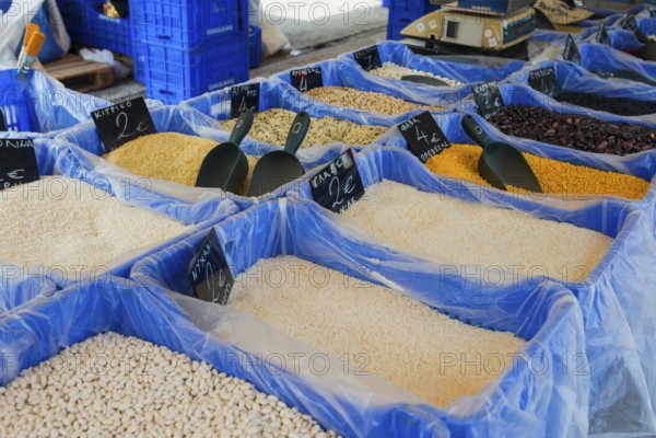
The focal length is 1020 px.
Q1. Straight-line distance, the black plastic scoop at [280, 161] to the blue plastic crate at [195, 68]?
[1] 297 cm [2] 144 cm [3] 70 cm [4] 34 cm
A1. 2

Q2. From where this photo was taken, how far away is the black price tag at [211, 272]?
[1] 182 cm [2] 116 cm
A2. 1

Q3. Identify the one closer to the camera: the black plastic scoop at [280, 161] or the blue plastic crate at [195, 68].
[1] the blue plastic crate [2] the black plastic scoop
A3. 2

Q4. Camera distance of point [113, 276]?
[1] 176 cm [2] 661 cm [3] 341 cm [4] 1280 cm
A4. 1

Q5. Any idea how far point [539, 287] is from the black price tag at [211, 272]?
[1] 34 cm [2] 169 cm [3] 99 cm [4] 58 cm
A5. 4

